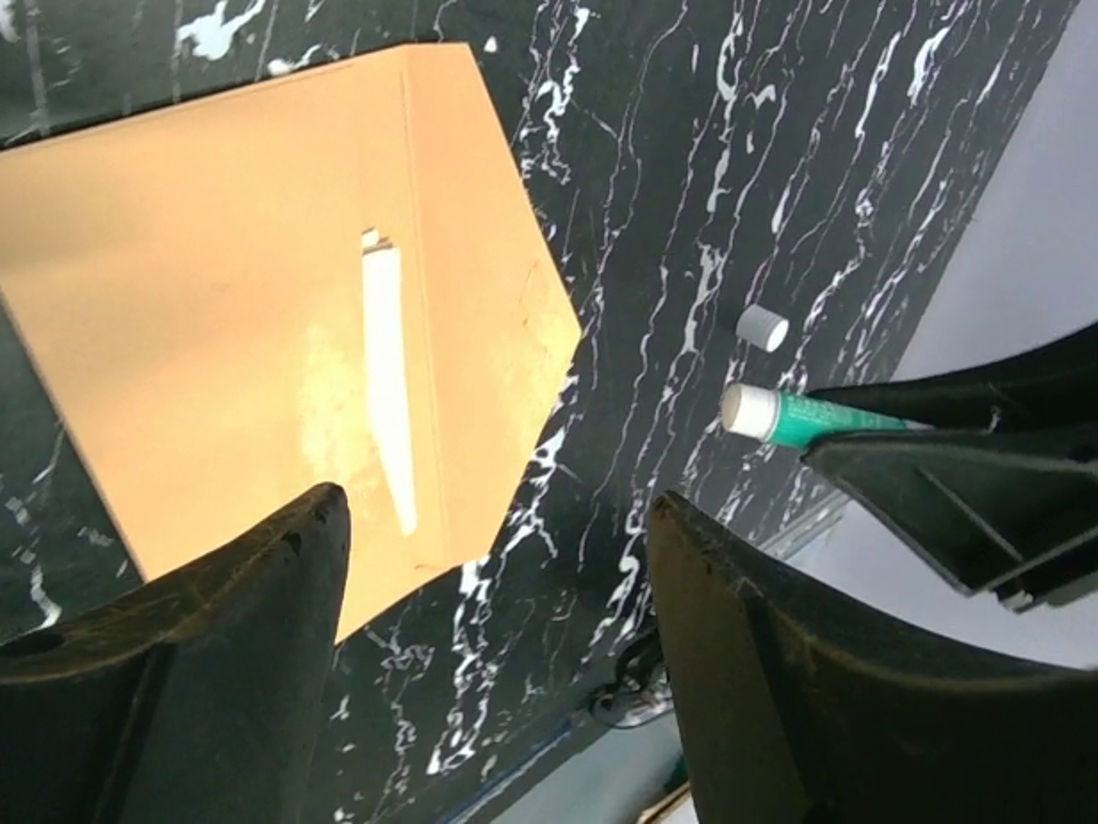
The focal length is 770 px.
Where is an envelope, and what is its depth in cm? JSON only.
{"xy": [266, 257], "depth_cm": 20.3}
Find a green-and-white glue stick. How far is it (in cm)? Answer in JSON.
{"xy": [779, 418], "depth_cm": 26.9}
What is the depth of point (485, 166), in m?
0.240
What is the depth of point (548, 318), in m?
0.301
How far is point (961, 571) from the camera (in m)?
0.268
